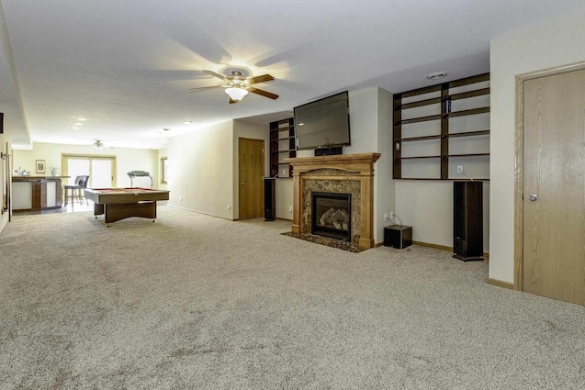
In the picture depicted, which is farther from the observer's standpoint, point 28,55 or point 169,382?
point 28,55

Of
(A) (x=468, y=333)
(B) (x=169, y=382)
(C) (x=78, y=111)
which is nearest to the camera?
(B) (x=169, y=382)

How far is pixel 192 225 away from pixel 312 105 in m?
3.43

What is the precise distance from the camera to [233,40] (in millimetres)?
2804

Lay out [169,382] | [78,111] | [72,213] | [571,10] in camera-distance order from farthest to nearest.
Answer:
1. [72,213]
2. [78,111]
3. [571,10]
4. [169,382]

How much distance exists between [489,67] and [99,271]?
4.96 metres

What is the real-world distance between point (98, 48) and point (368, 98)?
3357 mm

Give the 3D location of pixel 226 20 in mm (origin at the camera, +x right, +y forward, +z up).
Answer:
(-545, 2458, 1442)

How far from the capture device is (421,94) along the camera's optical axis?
4336 mm

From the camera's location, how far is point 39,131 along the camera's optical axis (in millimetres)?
8218

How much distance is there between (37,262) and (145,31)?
2920 mm

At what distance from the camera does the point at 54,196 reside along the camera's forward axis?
870cm

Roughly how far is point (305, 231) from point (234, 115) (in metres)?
2.89

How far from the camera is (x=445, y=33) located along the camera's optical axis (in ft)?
8.81

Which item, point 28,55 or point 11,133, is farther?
point 11,133

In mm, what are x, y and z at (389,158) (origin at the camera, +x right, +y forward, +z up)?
(1503, 4579, 566)

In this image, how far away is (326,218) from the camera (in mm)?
5089

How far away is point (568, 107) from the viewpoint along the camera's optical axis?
8.05ft

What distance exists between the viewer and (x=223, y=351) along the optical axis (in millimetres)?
1731

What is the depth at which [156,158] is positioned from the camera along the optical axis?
1299 cm

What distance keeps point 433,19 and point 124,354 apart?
3266 mm

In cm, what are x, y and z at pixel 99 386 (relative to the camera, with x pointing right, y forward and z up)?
(-93, 144, -93)

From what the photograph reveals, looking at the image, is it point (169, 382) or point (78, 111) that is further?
point (78, 111)
